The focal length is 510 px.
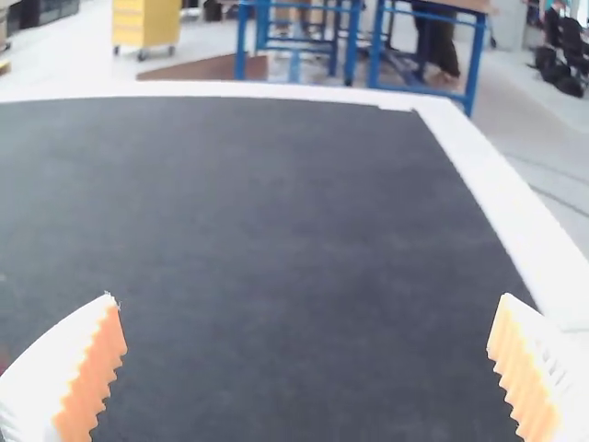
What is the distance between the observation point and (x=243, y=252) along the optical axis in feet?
1.587

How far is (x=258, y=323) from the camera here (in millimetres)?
397

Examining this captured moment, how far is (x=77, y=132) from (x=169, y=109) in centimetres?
18.3

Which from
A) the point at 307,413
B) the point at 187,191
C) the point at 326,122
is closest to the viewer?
the point at 307,413

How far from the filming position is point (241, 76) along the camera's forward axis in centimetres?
307.6

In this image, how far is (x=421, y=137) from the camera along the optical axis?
81.0 centimetres

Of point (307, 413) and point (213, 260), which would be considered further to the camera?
point (213, 260)

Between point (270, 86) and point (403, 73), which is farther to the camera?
point (403, 73)

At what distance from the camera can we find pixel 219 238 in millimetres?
500

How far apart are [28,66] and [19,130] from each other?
462.9cm

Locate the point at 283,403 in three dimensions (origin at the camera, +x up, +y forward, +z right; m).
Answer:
(-0.116, 0.327, -0.012)

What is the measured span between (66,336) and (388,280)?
37.4 cm

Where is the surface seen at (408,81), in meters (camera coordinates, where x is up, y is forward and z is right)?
(1.207, 3.836, 0.855)

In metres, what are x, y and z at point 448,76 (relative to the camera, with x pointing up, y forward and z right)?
(1.406, 4.234, 1.332)

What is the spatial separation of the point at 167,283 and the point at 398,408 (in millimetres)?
226

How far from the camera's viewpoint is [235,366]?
0.353 m

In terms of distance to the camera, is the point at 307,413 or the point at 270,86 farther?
the point at 270,86

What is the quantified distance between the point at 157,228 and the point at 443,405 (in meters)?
0.332

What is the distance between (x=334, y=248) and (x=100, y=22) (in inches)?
283.62

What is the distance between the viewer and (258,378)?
34.6cm

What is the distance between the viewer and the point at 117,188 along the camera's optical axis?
0.583 m

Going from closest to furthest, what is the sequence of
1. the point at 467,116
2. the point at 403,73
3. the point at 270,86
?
1. the point at 270,86
2. the point at 467,116
3. the point at 403,73

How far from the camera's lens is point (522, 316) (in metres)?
0.123
